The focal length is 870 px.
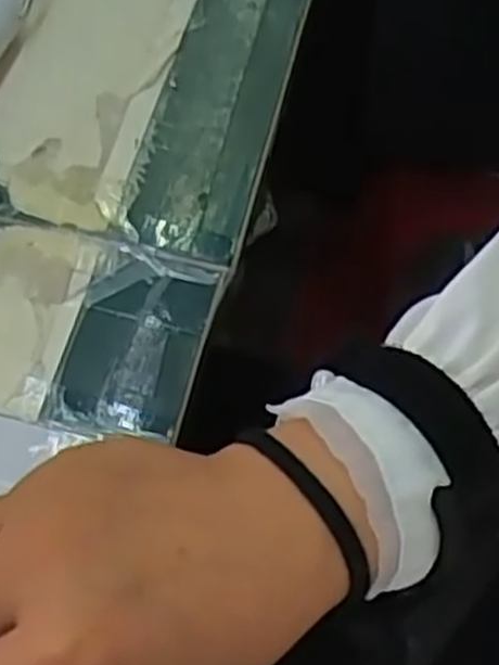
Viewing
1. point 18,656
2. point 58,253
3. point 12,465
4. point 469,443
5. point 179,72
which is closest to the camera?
point 18,656

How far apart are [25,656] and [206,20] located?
0.969ft

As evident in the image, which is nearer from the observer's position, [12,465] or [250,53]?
[12,465]

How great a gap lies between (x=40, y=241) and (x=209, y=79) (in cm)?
10.9

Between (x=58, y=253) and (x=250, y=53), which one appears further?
(x=250, y=53)

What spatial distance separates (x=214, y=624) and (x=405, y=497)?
66 millimetres

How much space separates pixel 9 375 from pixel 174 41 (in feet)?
0.572

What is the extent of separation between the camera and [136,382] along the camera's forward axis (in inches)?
12.71

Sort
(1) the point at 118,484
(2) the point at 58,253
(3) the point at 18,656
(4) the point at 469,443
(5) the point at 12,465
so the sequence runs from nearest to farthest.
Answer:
(3) the point at 18,656
(1) the point at 118,484
(4) the point at 469,443
(5) the point at 12,465
(2) the point at 58,253

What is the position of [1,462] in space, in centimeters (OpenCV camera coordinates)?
(-8.8, 4.6, 30.6)

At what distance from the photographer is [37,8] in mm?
398

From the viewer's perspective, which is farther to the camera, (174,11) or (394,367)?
(174,11)

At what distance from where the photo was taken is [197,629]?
22.7cm

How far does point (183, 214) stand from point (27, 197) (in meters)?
0.066

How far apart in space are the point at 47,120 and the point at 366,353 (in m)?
0.177

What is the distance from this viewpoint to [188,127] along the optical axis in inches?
14.72

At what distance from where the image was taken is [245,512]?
0.244 metres

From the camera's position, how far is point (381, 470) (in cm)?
25.4

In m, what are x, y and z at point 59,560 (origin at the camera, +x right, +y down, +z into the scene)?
(-0.049, 0.058, 0.222)

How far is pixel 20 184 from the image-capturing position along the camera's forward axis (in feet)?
1.168

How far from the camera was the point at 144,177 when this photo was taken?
1.186 ft

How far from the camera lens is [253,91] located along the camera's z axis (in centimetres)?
38.3

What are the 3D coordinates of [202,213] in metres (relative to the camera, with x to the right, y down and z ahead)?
(-0.019, -0.049, 0.353)
